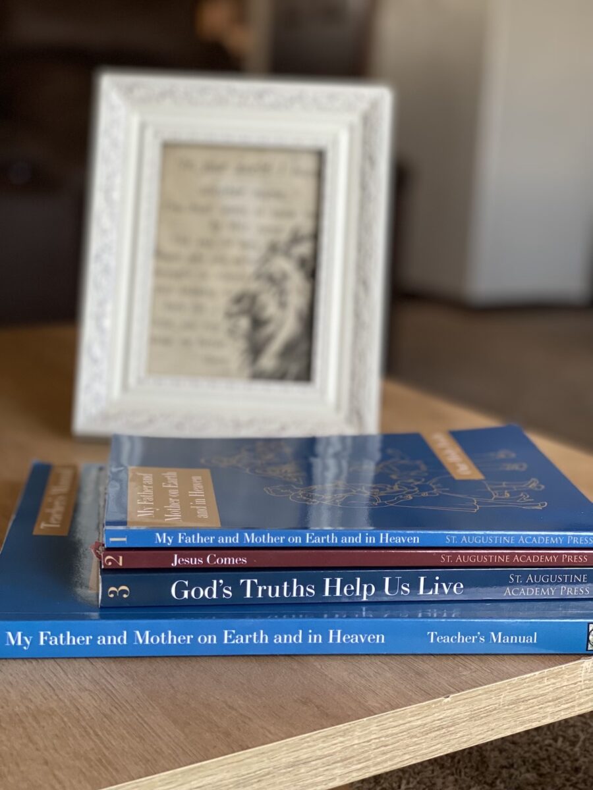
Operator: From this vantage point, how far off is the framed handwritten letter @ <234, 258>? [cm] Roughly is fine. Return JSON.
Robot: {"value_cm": 103}
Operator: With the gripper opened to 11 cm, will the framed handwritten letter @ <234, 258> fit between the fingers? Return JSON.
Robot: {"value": false}
